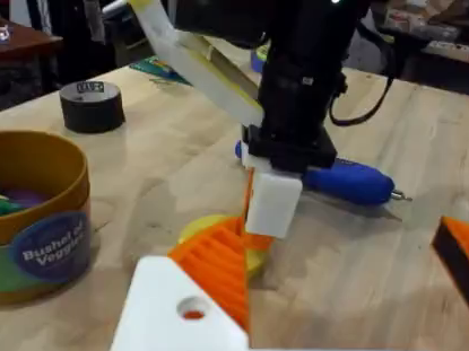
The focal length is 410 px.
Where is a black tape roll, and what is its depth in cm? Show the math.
Pixel: (90, 106)
Edge pixels: (62, 111), (122, 102)
Span in pixels = sqrt((122 - 62)^2 + (111 - 102)^2) = 61 px
True span: about 8.2 cm
Distance = focal length * true span / span in pixels = 410 * 8.2 / 61 = 55.1 cm
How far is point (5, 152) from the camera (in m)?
0.382
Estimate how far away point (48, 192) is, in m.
0.405
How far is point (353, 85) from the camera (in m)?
0.849
